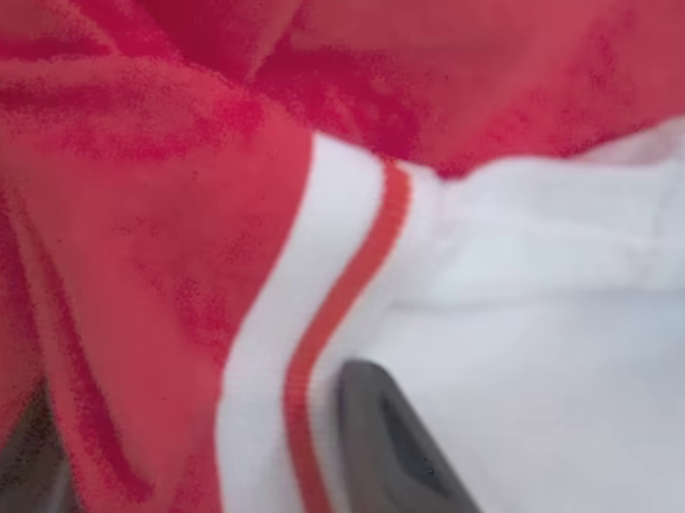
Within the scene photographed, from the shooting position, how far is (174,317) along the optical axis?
0.282 ft

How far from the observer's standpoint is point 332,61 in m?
0.100

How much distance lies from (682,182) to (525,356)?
0.029 meters

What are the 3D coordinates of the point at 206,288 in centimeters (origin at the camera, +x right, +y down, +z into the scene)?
(-1.5, 0.3, 8.7)

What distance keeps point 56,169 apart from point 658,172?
7.3 cm

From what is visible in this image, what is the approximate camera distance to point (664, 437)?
0.339ft

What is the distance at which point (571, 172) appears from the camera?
0.347 ft

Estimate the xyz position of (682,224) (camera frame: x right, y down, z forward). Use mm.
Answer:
(42, -4, 107)

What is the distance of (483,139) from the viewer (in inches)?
4.23

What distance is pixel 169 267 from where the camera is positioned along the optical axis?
85 millimetres

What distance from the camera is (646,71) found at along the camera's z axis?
112mm

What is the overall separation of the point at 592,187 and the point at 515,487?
3.9 centimetres

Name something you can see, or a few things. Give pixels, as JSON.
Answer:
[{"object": "clothing", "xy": [174, 177]}]

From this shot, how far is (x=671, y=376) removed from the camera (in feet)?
0.351
